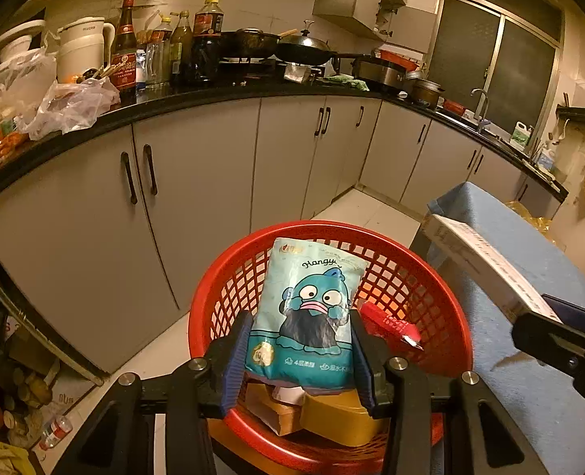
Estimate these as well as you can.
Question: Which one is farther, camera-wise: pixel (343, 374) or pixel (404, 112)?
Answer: Pixel (404, 112).

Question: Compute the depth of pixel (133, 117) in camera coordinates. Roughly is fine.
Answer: Approx. 37 cm.

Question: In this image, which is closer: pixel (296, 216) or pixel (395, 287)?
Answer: Pixel (395, 287).

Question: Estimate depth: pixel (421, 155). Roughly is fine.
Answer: Approx. 142 cm.

